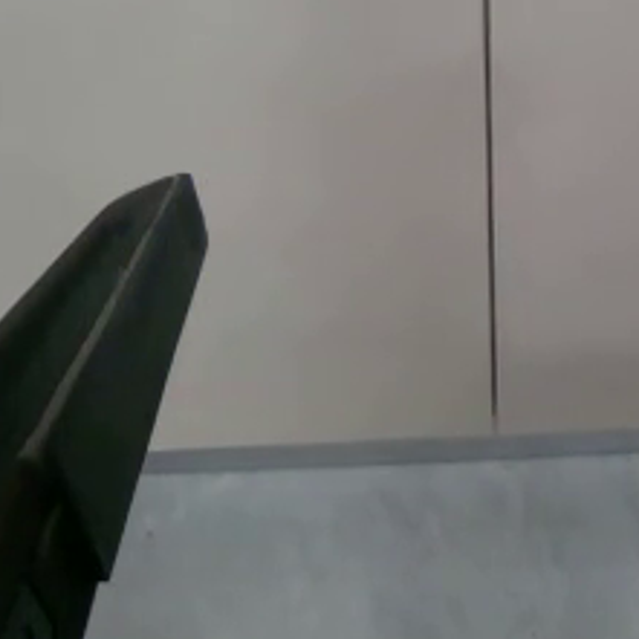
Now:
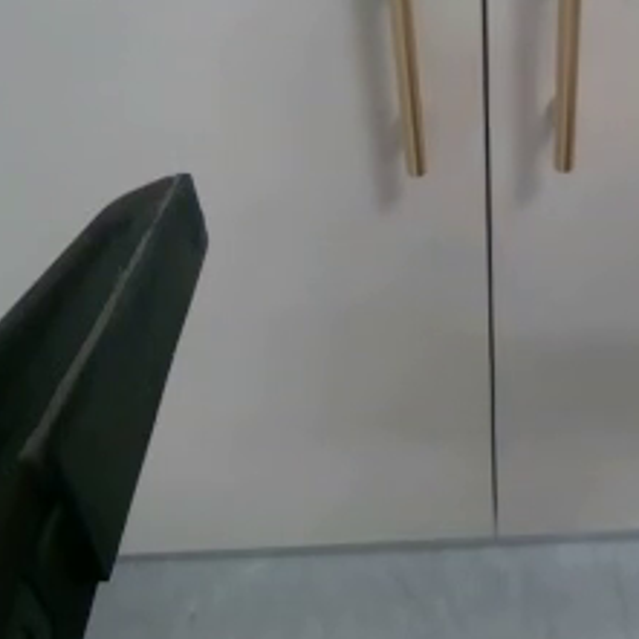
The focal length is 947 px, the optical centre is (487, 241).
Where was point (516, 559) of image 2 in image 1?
[518, 475]
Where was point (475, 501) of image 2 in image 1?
[473, 403]
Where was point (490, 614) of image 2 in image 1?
[488, 533]
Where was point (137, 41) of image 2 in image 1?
out of view
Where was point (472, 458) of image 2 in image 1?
[467, 329]
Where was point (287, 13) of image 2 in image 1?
out of view
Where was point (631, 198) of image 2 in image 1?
out of view
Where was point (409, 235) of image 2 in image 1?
[388, 4]
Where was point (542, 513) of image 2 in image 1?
[548, 405]
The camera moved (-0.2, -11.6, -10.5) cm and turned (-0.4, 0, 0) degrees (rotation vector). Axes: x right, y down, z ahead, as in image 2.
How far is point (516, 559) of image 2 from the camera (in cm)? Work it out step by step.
In image 1: (518, 475)
Lens distortion: small
With the camera's turn undone = (518, 475) rotated by (0.4, 0, 0) degrees = (518, 468)
Parallax in y = 468 - 559 = -91 px
Pixels from centre = 468 - 241 = 227 px
Depth = (focal length * move down - pixels from centre * move ahead) / parallax = (947 * (-11.6) - 227 * (-10.5)) / (-91) = (-10985.2 - (-2383.5)) / (-91) = -8601.7 / (-91) = 94.5 cm
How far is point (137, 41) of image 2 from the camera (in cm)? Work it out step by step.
In image 1: out of view, so can't triangulate
Estimated depth ~ 45.9 cm
